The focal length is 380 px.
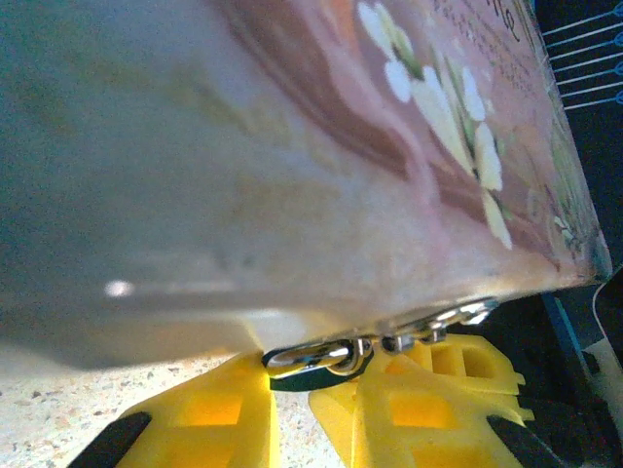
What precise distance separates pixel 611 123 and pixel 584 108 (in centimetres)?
3.9

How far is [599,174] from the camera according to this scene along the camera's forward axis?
0.527 meters

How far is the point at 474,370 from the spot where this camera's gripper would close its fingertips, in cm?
6.8

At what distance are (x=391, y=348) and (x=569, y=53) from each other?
63.5 centimetres

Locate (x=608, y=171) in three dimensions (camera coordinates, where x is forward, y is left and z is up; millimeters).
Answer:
(519, -412, 86)

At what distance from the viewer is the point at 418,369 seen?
80 millimetres

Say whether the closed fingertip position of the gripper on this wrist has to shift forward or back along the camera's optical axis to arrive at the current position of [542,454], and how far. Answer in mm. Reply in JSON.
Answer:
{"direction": "back", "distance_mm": 41}

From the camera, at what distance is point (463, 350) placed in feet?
0.428

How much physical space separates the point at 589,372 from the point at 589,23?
1.885 ft

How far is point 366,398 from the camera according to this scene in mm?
71

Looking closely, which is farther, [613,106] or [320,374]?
[613,106]

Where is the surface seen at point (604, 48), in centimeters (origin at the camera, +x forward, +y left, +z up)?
(50.4, -39.3, 24.8)

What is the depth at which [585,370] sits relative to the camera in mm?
135

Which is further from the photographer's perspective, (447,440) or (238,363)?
(238,363)

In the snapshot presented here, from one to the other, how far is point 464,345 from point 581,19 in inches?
23.68

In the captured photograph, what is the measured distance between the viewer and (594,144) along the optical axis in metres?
0.526

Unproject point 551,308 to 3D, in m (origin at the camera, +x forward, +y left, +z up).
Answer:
(0.147, -0.094, -0.029)

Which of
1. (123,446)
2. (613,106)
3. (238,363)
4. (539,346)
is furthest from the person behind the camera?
(613,106)

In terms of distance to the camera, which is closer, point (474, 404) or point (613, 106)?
point (474, 404)

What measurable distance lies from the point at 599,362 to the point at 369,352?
0.370 feet

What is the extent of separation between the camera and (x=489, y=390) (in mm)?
119

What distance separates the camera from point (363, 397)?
7.3cm

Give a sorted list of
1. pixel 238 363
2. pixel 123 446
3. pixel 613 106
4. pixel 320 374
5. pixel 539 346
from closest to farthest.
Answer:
pixel 123 446, pixel 238 363, pixel 320 374, pixel 539 346, pixel 613 106

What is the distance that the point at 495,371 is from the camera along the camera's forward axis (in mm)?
124

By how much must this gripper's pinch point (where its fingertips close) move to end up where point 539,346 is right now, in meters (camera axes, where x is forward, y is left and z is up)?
(0.046, -0.083, -0.008)

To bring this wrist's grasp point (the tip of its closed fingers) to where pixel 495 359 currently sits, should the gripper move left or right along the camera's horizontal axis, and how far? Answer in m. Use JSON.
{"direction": "right", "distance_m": 0.061}
